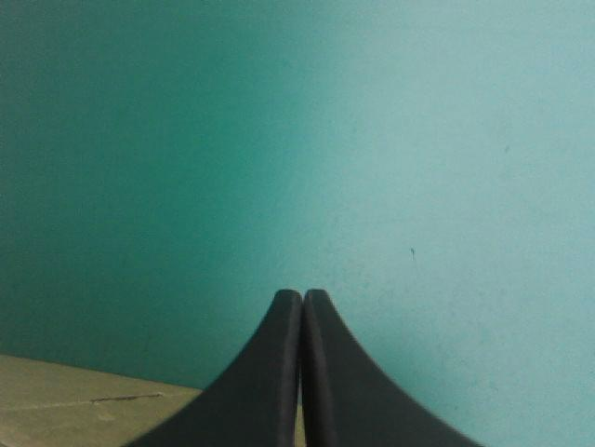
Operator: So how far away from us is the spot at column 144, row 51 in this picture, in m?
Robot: About 0.356 metres
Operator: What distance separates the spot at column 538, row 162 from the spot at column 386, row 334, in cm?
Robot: About 13.8 centimetres
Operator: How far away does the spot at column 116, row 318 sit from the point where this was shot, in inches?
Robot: About 11.5 inches
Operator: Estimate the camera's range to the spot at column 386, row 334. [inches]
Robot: About 10.3 inches
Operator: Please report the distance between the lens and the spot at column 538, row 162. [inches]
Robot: About 11.0 inches
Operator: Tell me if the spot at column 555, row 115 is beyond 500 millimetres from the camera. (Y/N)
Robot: N
